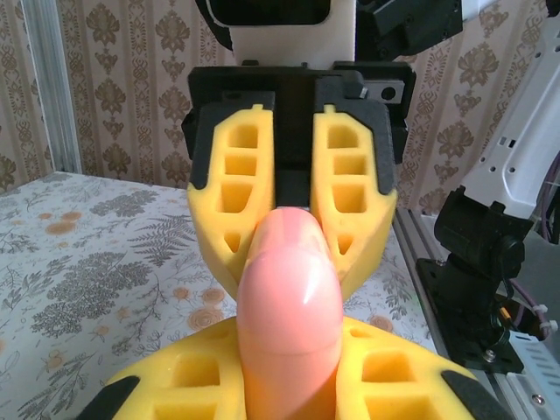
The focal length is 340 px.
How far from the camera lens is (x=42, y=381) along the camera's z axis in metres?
0.291

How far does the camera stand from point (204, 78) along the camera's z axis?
0.137 meters

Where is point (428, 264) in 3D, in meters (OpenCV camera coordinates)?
(0.217, 0.081, 0.508)

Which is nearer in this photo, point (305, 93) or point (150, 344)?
point (305, 93)

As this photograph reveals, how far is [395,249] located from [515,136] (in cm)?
26.9

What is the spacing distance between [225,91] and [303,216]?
73mm

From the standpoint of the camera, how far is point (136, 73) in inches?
26.98

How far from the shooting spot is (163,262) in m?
0.467

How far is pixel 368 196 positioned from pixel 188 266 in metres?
0.401

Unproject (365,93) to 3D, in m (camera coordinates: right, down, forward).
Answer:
(0.031, -0.044, 0.127)

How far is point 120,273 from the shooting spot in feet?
1.429

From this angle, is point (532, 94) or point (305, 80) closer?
point (305, 80)

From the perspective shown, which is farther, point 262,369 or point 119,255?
point 119,255

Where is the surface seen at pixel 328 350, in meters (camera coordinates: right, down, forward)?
(0.008, 0.026, 0.062)

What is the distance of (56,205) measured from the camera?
23.01 inches

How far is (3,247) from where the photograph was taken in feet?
1.506

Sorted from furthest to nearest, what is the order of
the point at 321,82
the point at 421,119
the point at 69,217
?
the point at 421,119
the point at 69,217
the point at 321,82

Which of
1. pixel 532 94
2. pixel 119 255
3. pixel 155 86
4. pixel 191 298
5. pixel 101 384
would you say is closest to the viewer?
pixel 101 384

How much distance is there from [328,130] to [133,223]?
51.1 centimetres

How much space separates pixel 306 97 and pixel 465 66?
59.2cm

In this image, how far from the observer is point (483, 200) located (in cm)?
36.0

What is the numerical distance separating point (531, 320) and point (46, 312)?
57.4 centimetres

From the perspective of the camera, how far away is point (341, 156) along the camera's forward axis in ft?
0.369
